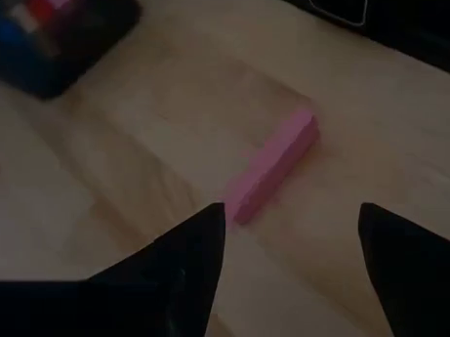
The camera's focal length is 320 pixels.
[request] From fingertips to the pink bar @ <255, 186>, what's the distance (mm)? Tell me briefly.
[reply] Around 68 millimetres, I'd say.
